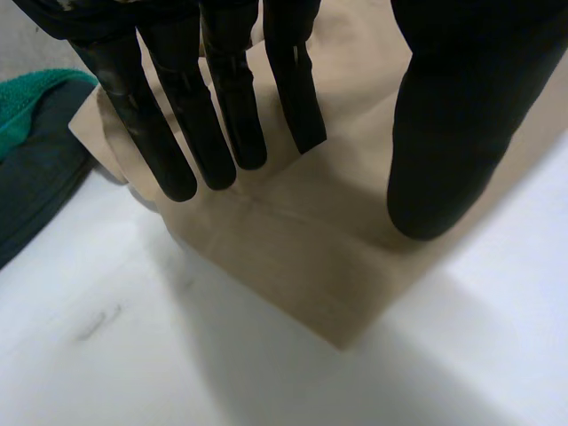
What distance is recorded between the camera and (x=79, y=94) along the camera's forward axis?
1.026 ft

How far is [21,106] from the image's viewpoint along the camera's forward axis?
0.27m

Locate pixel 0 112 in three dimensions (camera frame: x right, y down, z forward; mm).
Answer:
(-215, -79, 261)

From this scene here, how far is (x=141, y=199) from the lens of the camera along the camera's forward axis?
250 mm

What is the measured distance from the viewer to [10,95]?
0.880ft

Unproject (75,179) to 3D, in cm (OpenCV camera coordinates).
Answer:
(-17.4, -3.0, 28.8)

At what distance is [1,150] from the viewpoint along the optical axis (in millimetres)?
266

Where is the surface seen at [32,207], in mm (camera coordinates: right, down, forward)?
(-188, -7, 257)

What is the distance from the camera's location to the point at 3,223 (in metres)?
0.24

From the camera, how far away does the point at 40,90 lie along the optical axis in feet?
0.95

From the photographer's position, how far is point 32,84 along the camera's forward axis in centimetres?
28.7

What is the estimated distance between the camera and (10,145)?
0.27m
